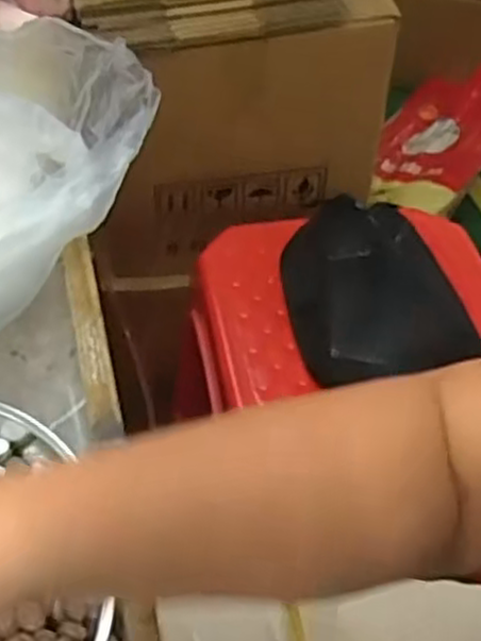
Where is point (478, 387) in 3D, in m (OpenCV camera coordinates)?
(0.094, 0.026, 0.339)

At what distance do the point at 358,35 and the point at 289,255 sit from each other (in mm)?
230

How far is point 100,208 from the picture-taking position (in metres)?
0.513

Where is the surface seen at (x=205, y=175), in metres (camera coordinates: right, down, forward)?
(-0.039, -0.162, 0.887)

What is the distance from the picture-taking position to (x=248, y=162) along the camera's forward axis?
883 millimetres

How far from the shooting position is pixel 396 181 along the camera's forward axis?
1.499 m

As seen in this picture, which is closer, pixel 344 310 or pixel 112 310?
pixel 344 310

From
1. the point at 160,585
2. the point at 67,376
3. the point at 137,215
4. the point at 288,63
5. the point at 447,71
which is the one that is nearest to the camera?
the point at 160,585

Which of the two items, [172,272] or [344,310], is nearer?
[344,310]

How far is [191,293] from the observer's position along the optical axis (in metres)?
0.992

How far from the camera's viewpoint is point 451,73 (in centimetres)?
170.7

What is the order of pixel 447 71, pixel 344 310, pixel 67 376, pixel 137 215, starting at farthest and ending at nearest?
pixel 447 71, pixel 137 215, pixel 344 310, pixel 67 376

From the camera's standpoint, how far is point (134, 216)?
91.8 cm

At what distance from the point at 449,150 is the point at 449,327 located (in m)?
0.911

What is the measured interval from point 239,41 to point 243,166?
15.9 centimetres

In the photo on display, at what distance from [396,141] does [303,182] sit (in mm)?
756

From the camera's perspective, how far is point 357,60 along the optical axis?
0.811 m

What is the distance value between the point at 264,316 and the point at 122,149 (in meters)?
0.307

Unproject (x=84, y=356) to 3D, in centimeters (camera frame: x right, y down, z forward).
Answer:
(-9.7, 2.2, 49.6)

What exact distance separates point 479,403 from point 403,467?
4.3 cm

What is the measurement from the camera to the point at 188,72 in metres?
0.774

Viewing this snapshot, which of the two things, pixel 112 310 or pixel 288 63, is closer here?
pixel 288 63

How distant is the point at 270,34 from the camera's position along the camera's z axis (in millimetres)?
763
